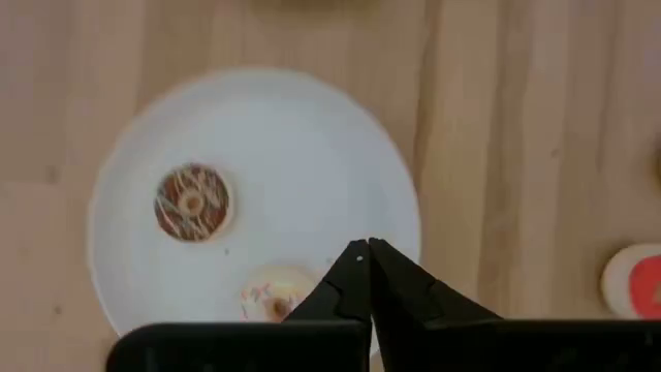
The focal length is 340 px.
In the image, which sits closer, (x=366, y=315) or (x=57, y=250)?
(x=366, y=315)

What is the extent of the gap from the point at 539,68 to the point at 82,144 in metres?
0.31

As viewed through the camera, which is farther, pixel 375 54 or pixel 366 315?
pixel 375 54

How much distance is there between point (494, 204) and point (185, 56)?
0.745 ft

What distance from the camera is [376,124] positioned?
197 millimetres

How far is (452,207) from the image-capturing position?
0.707ft

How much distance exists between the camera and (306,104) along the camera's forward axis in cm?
20.8

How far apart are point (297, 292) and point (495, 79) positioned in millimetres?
187

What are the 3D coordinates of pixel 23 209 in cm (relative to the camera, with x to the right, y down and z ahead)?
(-20.9, 1.3, 22.3)

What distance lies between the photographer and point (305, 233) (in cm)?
21.3

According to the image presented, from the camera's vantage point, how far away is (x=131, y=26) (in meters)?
0.23

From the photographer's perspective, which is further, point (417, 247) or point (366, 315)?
point (417, 247)

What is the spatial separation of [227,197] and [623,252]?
25.0cm

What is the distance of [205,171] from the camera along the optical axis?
7.87 inches

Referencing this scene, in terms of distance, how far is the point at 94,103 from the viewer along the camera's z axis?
8.83 inches

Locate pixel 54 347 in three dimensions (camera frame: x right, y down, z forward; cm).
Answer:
(-18.6, 10.6, 22.1)

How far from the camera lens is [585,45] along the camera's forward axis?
8.54 inches
